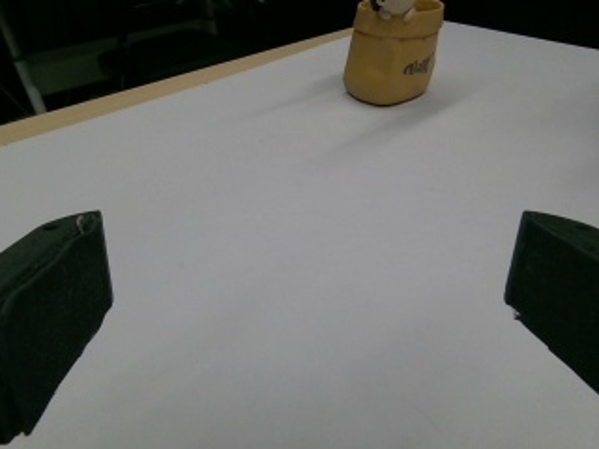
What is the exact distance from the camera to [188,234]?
243mm

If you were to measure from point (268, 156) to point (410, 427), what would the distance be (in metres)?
0.216

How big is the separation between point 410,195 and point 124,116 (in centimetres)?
27.2

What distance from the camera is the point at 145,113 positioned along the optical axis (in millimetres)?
379

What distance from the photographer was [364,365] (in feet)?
0.580

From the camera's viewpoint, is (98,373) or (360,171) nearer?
(98,373)

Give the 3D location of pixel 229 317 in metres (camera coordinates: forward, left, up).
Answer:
(0.197, 0.034, -0.045)

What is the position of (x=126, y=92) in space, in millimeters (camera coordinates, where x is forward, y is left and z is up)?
(468, 204, 155)

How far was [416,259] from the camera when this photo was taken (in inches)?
8.94

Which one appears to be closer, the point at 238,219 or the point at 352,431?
the point at 352,431

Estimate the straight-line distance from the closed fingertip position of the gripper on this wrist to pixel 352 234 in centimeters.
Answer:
13.4

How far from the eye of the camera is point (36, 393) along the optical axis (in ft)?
0.207

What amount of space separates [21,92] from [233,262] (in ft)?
5.389

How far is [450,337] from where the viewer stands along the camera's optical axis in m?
0.188

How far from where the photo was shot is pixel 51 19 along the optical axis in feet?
4.279

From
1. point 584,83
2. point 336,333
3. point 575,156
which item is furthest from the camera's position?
point 584,83

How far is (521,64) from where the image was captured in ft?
1.518

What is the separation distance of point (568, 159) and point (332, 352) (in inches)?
9.61

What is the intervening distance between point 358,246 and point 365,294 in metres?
0.037

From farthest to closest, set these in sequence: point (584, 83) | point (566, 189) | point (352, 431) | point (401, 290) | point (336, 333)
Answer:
point (584, 83), point (566, 189), point (401, 290), point (336, 333), point (352, 431)

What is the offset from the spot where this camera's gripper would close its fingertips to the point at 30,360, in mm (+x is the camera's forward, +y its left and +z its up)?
(-50, 47, -20)

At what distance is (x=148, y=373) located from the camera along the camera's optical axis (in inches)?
6.82

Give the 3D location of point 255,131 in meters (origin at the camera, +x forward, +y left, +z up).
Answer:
(0.347, 0.038, 0.079)

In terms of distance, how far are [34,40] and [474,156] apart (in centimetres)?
153.1

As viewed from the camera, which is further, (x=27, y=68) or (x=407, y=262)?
(x=27, y=68)

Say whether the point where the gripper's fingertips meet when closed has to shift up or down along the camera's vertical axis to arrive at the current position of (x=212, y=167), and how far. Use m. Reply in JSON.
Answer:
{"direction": "up", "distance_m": 0.045}

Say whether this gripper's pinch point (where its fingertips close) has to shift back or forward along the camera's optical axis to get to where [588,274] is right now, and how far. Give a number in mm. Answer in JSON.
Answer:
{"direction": "back", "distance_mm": 37}
